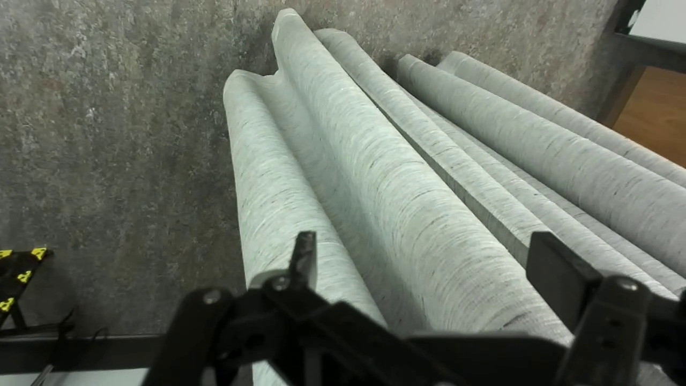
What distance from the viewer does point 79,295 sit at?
143.8 cm

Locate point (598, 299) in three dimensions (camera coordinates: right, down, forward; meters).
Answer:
(0.066, 0.028, 0.103)

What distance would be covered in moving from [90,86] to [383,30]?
35.29 inches

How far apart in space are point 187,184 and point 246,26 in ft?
1.806

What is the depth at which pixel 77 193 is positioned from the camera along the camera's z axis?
1.262 meters

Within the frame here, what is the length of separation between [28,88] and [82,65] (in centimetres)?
16.0

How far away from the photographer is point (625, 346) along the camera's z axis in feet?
0.273

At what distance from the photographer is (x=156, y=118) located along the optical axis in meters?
1.215

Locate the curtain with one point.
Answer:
(370, 145)

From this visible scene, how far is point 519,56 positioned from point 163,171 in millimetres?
1319

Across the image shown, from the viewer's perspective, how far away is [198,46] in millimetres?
1153

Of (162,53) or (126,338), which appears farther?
(126,338)

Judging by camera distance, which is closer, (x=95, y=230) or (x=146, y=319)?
(x=95, y=230)

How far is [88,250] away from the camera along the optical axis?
136.4cm

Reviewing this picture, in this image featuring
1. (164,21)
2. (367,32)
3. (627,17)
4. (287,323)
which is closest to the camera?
(287,323)

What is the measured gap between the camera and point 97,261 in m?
1.391

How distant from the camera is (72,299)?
1.442m

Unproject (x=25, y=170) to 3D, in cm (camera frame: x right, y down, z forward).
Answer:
(-96.1, -7.1, 119.2)
